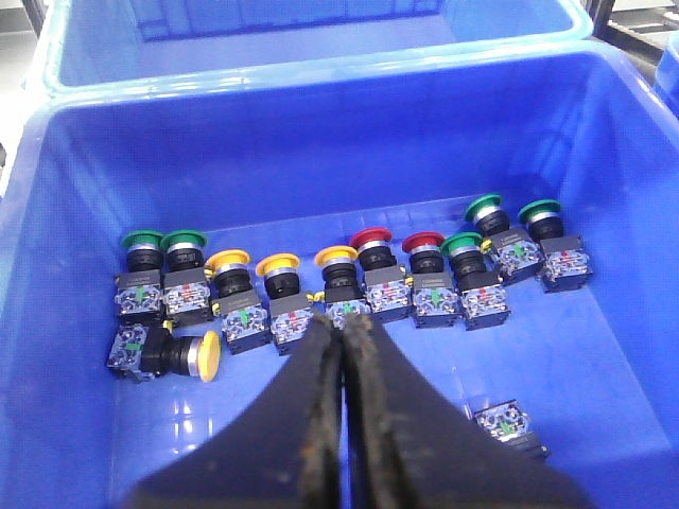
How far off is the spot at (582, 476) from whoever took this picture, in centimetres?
36.4 cm

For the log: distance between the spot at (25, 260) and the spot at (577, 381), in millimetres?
390 mm

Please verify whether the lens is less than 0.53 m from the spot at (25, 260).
Yes

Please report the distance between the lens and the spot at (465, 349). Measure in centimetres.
42.1 cm

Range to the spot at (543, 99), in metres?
0.429 m

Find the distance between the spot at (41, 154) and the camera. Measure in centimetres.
33.4 cm

